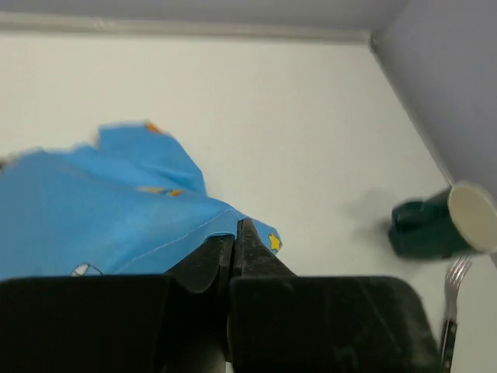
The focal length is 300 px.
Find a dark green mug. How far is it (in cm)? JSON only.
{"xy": [449, 224], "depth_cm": 34.7}
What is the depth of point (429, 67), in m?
0.586
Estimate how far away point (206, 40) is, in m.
0.483
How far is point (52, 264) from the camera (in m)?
0.260
